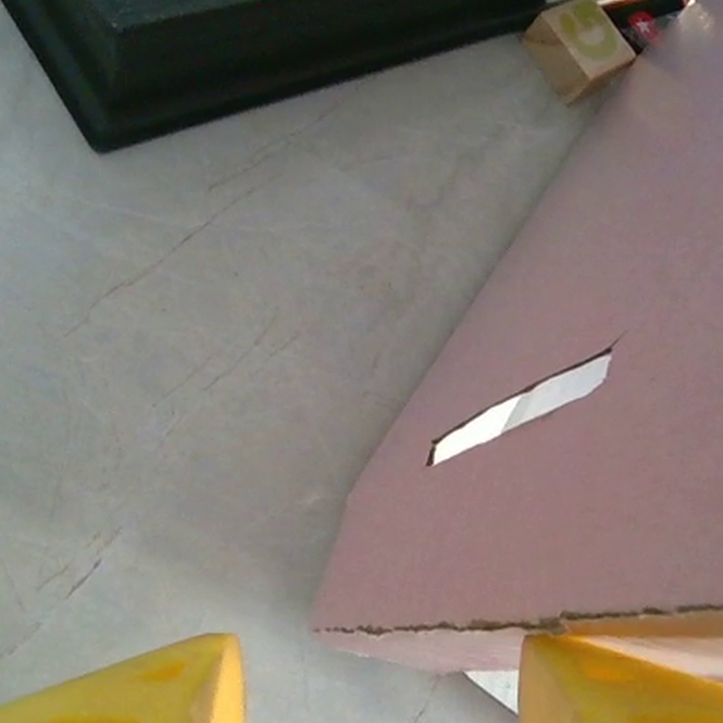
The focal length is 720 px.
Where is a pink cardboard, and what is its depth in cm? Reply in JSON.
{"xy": [694, 501], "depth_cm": 7.2}
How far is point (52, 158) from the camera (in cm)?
17.3
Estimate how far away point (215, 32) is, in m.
0.163
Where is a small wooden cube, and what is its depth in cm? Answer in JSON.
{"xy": [573, 41], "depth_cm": 24.5}
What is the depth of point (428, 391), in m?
0.186
